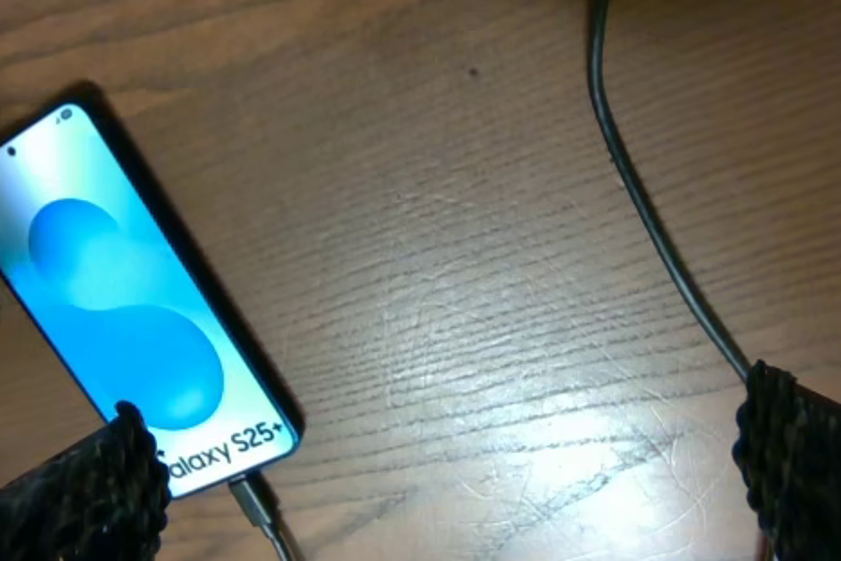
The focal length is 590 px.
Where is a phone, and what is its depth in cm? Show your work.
Position in the image: (64, 206)
Endpoints: (16, 135), (250, 470)
Apparent size = √((250 - 16)² + (470 - 135)²) = 409 px
Actual size ≈ 15.4 cm
Distance = focal length × actual size / apparent size = 590 × 15.4 / 409 = 22.2 cm
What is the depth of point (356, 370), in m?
0.23
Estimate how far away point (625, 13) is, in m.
0.18
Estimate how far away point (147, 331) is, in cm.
22.4
